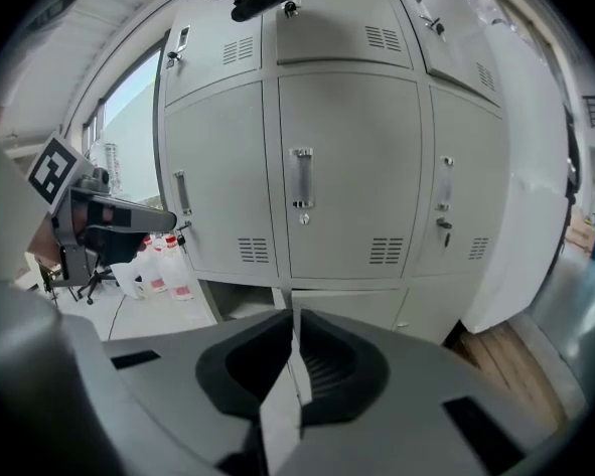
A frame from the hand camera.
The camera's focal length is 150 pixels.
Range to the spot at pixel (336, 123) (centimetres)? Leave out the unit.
22.2
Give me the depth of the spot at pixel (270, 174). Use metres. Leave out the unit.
0.270
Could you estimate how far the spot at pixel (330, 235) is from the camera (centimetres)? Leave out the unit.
29.9
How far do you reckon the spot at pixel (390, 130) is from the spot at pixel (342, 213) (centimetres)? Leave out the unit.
17.8
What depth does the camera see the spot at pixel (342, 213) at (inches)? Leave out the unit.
11.0
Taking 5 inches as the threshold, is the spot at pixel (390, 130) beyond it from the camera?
yes
